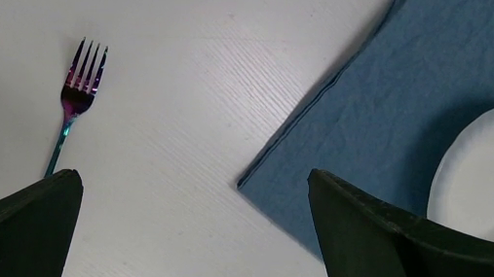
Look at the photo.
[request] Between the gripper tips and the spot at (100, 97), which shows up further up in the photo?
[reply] The spot at (100, 97).
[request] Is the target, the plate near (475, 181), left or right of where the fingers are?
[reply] Right.
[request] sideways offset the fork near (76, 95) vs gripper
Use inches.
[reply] 4.1in to the left.
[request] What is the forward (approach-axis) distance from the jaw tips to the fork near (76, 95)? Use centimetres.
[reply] 14.6cm.
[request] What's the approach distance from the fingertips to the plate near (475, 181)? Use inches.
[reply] 5.9in.
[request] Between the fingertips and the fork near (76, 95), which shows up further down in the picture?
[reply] The fingertips.
